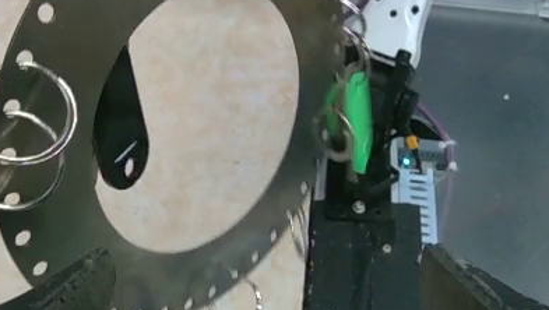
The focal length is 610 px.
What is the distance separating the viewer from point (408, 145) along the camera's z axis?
0.69 m

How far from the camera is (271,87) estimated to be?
2.422 feet

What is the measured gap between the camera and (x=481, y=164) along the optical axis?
26.90 inches

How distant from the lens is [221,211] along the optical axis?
0.63 metres

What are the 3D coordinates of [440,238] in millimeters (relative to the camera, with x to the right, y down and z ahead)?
(172, 87, 624)

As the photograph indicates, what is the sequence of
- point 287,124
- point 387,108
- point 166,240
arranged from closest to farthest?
point 387,108 → point 166,240 → point 287,124

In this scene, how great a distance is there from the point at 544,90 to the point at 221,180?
16.52 inches

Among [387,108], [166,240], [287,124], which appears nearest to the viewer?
[387,108]

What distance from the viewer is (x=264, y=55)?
2.525 feet

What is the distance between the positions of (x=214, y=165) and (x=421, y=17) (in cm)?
26.8

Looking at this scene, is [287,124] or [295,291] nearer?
[295,291]

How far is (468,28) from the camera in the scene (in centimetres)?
81.5

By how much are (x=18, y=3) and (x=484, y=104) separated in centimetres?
61.3

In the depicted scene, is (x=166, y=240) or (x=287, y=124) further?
(x=287, y=124)

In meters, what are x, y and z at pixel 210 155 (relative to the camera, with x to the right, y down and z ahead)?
(-0.072, 0.001, 0.675)

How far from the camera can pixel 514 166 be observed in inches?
26.85

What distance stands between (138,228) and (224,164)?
0.388ft

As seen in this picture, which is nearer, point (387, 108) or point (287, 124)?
point (387, 108)

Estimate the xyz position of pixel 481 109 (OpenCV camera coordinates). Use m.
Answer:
(0.249, -0.054, 0.732)

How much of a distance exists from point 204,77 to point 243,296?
289mm

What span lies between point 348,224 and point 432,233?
88mm

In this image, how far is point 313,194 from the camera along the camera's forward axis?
2.149 feet

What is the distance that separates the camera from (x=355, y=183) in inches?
25.19
